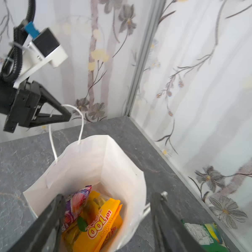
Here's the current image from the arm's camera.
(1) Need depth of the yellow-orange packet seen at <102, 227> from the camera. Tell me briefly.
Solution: Around 320mm.
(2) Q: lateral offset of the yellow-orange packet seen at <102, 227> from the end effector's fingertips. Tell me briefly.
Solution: 7mm left, more or less.
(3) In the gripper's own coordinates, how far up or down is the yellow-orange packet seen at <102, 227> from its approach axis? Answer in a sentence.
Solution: Jog 256mm down.
